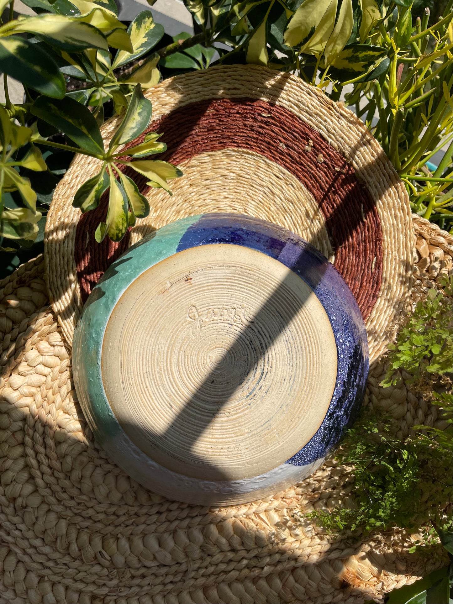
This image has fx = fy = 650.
<question>Tell me by how much the woven straw mat at (259, 180) is farther from the camera than the point at (260, 308).</question>
<answer>133 millimeters</answer>
<question>What's the distance from my viewpoint to the ceramic bowl?</question>
<answer>526 millimeters</answer>
<question>Along the viewing direction, how far away is the point at (144, 390)?</question>
<answer>531 millimeters</answer>
<question>What depth would a depth sensor at the camera report for the point at (38, 318)?</question>
<answer>642 millimeters</answer>
<question>How much distance separates the camera from the point at (334, 140)?</question>
<answer>631 millimeters</answer>
